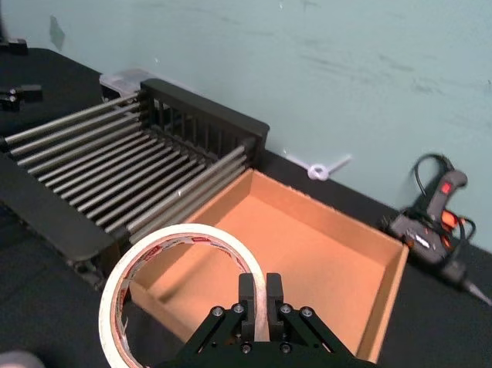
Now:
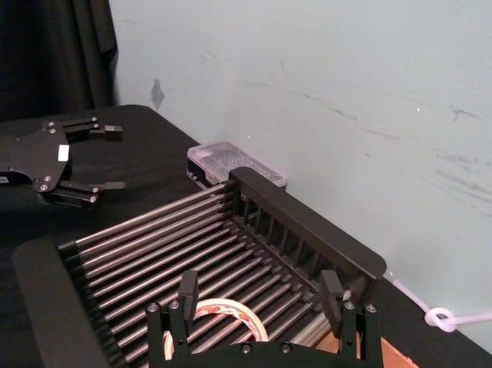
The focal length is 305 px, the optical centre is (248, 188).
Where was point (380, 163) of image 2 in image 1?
[262, 59]
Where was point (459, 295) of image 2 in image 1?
[327, 151]
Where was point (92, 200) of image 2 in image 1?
[12, 100]
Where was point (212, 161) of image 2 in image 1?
[125, 83]
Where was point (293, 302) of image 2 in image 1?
[209, 174]
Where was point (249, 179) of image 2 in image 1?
[159, 86]
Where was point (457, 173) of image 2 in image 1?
[312, 53]
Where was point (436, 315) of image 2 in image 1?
[314, 169]
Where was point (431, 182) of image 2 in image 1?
[297, 65]
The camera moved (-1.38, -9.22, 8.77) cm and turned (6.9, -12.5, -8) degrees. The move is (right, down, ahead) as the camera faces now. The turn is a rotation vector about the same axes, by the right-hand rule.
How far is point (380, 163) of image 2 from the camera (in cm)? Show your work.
Same point in image 1: (262, 59)
Lens distortion: small
With the camera's turn undone = (262, 59) rotated by (-6.9, 12.5, 8) degrees = (344, 104)
Shift in y = 104 − 163 = -59 px
Pixels from centre = 104 − 188 = -84 px
Depth = (focal length × move down − pixels from centre × move ahead) / shift = (305 × (-9.22) − (-84) × 8.77) / (-59) = (-2812.1 − (-736.68)) / (-59) = -2075.42 / (-59) = 35.2 cm
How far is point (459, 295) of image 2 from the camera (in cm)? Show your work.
Same point in image 1: (327, 151)
Lens distortion: small
With the camera's turn undone = (327, 151) rotated by (-6.9, 12.5, 8) degrees = (405, 204)
Shift in y = 204 − 295 = -91 px
Pixels from centre = 204 − 188 = 16 px
Depth = (focal length × move down − pixels from centre × move ahead) / shift = (305 × (-9.22) − 16 × 8.77) / (-91) = (-2812.1 − 140.32) / (-91) = -2952.42 / (-91) = 32.4 cm
